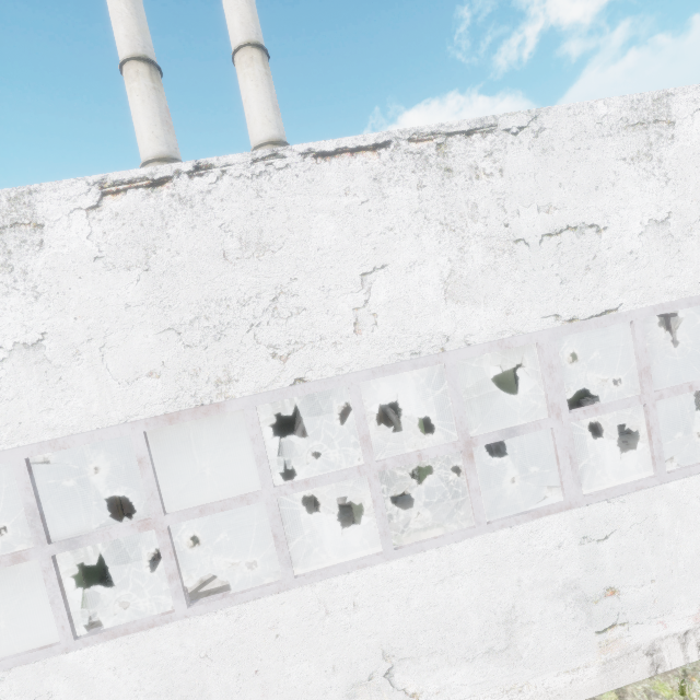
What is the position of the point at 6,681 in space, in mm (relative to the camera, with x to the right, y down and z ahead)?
(-3954, 3816, 4023)

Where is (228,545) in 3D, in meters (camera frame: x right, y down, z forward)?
(-3.68, 5.89, 10.56)

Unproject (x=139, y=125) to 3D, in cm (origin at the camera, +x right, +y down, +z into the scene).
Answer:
(-1302, -1390, 2164)

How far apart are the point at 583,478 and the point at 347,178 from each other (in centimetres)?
1071

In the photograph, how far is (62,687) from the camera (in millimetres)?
4094

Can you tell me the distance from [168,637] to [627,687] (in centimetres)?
627

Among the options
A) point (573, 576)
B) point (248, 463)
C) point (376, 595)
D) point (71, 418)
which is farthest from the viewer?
point (248, 463)

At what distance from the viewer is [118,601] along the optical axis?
902cm

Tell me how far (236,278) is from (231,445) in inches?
769

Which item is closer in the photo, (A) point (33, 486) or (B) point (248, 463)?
(A) point (33, 486)

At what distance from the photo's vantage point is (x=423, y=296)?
4.41m

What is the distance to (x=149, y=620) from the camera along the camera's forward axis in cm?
421

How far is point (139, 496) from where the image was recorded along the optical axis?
10352mm

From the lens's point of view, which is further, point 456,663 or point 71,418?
point 456,663

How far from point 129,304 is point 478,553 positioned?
17.6ft

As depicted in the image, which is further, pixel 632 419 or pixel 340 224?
pixel 632 419

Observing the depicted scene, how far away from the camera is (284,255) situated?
4.20 metres

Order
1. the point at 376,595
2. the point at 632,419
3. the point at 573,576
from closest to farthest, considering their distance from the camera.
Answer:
the point at 376,595
the point at 573,576
the point at 632,419

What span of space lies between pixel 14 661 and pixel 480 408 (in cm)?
1271

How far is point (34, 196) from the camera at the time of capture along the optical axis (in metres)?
3.87

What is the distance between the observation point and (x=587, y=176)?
4.61 m

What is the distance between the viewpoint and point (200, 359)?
163 inches

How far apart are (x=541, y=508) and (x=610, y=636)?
2.12m
